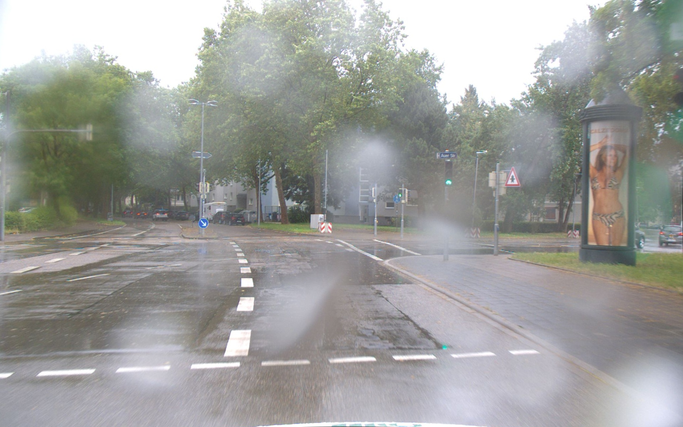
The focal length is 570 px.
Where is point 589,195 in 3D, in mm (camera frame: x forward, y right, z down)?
(16722, 7067, -403)

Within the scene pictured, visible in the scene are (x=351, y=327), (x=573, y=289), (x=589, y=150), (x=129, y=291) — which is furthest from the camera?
(x=589, y=150)

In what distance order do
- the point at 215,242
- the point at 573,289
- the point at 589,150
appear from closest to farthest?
the point at 573,289 → the point at 589,150 → the point at 215,242

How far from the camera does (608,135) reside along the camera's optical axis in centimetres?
1635

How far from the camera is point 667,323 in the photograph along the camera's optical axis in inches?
314

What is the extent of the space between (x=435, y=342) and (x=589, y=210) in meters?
11.6

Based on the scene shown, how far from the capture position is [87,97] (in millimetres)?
45184

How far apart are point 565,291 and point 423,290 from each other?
2741 mm

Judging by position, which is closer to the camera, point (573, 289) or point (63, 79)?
point (573, 289)

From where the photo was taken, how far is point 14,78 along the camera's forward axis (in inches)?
1678

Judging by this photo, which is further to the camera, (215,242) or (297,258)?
(215,242)

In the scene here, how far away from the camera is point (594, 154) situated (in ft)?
54.6

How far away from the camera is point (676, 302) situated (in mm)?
9595

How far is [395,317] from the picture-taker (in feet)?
27.9

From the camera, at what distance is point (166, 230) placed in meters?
34.9

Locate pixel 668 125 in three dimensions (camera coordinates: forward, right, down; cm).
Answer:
(2212, 1239, -311)

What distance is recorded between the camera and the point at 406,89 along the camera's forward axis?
49698 millimetres

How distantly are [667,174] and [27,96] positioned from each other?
41.6 meters

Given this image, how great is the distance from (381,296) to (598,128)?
953 centimetres

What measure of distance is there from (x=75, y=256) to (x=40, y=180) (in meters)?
25.3

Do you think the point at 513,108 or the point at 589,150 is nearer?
the point at 589,150

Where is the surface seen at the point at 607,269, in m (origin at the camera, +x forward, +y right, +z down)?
(13.72, 6.22, 1.36)

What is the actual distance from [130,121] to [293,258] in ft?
110
